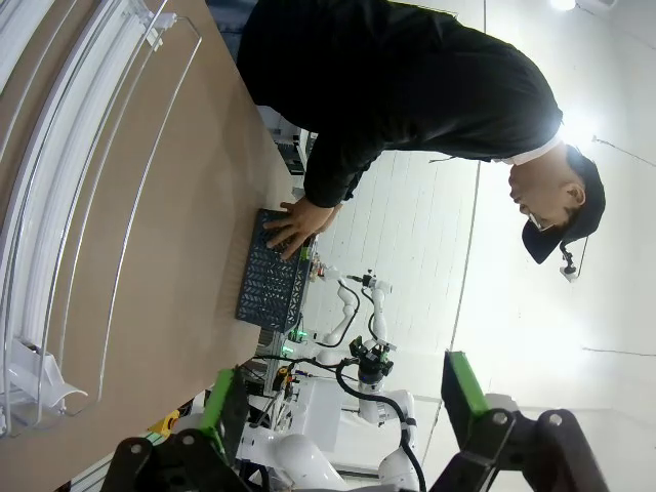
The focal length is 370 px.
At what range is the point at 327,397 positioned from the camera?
9.238 feet

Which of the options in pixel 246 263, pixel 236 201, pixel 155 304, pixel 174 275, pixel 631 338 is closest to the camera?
pixel 155 304

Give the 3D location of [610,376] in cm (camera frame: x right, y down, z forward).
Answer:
(385.4, 156.4, 402.7)

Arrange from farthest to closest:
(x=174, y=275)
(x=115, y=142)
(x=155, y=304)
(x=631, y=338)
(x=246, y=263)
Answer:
(x=631, y=338) → (x=246, y=263) → (x=174, y=275) → (x=155, y=304) → (x=115, y=142)

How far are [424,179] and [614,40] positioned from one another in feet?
15.117

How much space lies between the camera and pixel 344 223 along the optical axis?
4.891 m

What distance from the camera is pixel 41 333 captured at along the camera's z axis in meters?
0.248

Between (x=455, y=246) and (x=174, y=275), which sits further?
(x=455, y=246)

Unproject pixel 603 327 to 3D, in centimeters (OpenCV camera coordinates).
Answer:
(369.4, 86.1, 413.8)

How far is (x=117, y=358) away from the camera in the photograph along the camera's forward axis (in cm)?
38.9

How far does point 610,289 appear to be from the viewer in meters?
4.149

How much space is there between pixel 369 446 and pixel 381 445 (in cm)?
15.3

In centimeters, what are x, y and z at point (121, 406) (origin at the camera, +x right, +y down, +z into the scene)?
(-27.9, 18.5, 40.5)

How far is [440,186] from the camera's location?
4851mm

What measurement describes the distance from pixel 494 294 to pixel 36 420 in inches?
195.97

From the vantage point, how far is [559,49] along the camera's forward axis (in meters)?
4.474

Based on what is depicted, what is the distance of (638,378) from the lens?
3876 mm

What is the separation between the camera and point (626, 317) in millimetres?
4042

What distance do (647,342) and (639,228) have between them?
1.664m

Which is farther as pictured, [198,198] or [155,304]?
[198,198]

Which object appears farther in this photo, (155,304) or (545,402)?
(545,402)

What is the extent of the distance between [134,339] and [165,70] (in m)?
0.335

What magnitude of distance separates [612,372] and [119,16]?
5.830m
